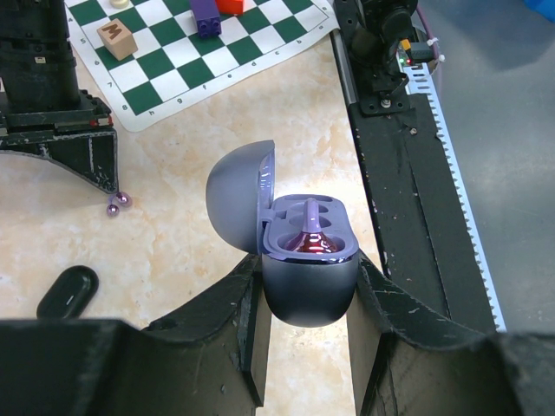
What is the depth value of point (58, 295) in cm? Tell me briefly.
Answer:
From where the picture was taken, point (58, 295) is about 38.8 cm away.
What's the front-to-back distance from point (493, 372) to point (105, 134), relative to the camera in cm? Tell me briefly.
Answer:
In this image, point (105, 134) is behind point (493, 372) by roughly 33.4 cm.
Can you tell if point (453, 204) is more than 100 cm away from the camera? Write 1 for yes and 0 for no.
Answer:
0
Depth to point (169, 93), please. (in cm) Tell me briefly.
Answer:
In this image, the depth of point (169, 93) is roughly 48.6 cm.
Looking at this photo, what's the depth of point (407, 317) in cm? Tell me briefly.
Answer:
The distance from the camera to point (407, 317) is 8.3 cm.
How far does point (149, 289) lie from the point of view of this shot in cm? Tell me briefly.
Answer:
Point (149, 289) sits 41.7 cm from the camera.
